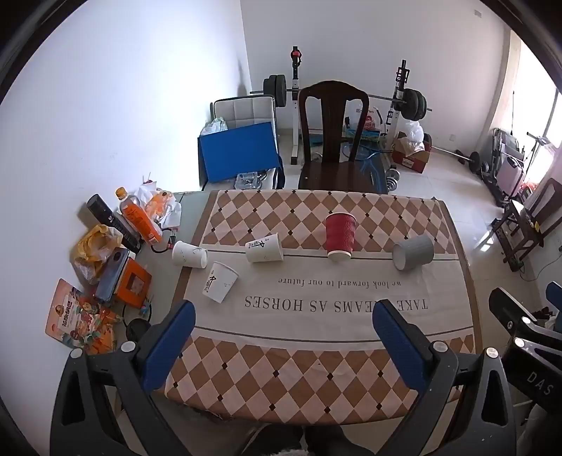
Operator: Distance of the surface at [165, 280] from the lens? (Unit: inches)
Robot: around 22 in
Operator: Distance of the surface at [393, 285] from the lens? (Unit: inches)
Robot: around 20 in
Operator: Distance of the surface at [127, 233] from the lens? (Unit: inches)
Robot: around 22 in
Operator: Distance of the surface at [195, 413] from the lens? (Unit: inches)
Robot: around 14 in
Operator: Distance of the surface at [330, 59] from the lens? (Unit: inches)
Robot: around 59 in
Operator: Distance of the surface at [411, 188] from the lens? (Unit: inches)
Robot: around 68 in
